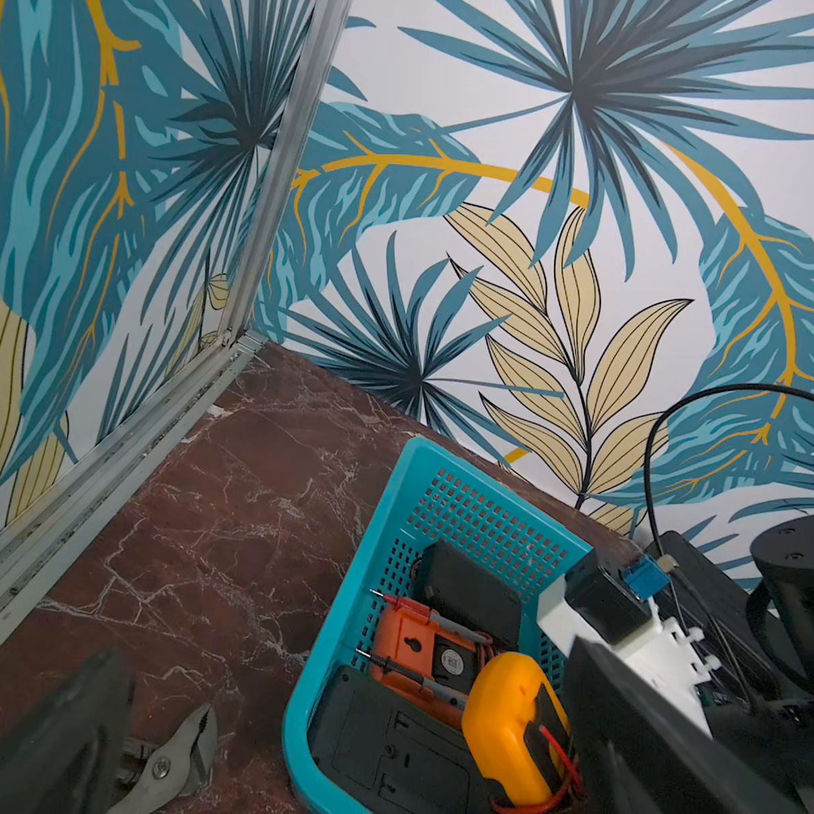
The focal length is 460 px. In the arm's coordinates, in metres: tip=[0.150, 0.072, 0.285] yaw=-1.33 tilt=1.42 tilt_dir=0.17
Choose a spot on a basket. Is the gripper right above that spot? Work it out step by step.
Basket: pixel (374, 536)
Going straight down, the gripper lands: below the picture
Offset right in the picture ≈ 0.113 m
Offset up in the picture ≈ 0.198 m
Picture right, in the arm's axes = (cos(yaw), sin(yaw)) = (cos(-1.33), sin(-1.33)) = (0.238, -0.971)
Picture up, in the arm's axes = (-sin(yaw), cos(yaw)) = (0.971, 0.238)
Move = offset right * picture right + offset up * picture up = 0.113 * (0.238, -0.971) + 0.198 * (0.971, 0.238) = (0.219, -0.063) m
Target = tip + move = (0.150, 0.072) + (0.219, -0.063) = (0.369, 0.009) m
Distance to move = sqrt(0.219^2 + (-0.063)^2) = 0.228 m
Lined up (within 0.02 m)? 0.228 >= 0.02, so no
